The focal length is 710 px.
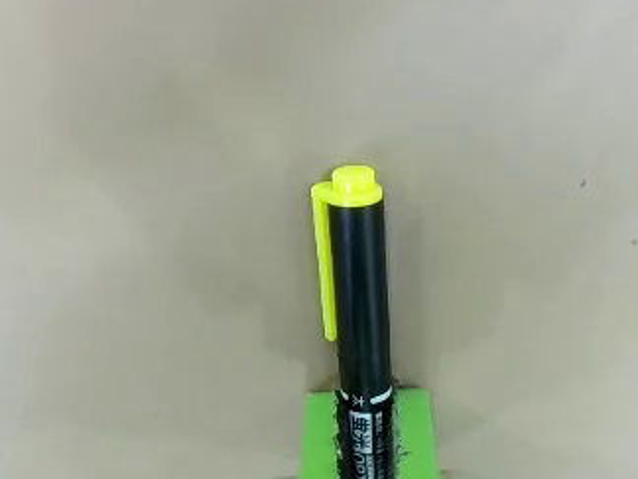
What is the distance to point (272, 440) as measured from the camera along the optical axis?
16.2 centimetres

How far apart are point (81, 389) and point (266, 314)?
1.96 inches

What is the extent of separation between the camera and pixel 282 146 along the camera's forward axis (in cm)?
13.7

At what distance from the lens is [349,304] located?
134 millimetres

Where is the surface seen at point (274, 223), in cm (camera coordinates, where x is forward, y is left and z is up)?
(14.3, 0.9, 0.3)

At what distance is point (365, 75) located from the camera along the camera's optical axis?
0.13 metres

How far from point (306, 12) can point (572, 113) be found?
0.180 ft

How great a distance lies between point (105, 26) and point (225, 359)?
0.07 m

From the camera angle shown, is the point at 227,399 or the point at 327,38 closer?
the point at 327,38

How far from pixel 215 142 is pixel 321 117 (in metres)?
0.02

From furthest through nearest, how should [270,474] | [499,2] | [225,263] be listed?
[270,474] > [225,263] > [499,2]

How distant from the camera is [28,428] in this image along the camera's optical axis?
0.541ft

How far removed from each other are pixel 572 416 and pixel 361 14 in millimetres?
103

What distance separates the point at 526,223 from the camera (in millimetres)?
141

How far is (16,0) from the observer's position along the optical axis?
0.13 meters

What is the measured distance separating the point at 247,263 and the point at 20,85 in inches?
2.34

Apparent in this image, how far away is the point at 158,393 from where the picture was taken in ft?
0.52

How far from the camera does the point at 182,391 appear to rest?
158 mm

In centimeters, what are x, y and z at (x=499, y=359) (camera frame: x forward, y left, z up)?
(15.3, -4.0, -2.7)

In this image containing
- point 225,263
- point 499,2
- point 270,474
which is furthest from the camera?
point 270,474

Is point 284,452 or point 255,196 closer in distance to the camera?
point 255,196

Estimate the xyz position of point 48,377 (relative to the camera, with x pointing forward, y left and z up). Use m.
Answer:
(0.159, 0.064, -0.033)
